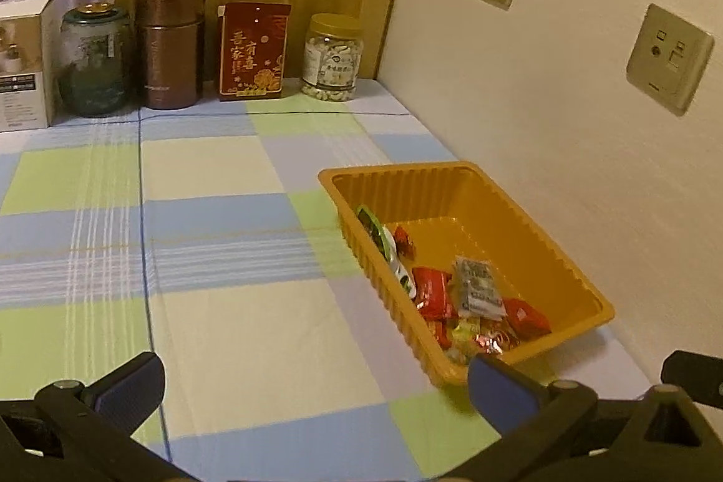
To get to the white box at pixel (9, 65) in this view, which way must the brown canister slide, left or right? Left
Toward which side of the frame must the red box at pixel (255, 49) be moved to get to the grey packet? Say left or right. Right
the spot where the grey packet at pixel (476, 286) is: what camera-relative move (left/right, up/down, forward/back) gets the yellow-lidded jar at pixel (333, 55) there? Right: 126 mm; down: 352 mm; back: 299 mm
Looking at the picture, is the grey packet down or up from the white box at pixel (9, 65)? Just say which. Down
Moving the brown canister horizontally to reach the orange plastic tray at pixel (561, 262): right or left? Right
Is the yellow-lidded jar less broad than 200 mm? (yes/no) Yes
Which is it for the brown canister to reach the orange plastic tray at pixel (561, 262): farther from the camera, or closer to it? Closer
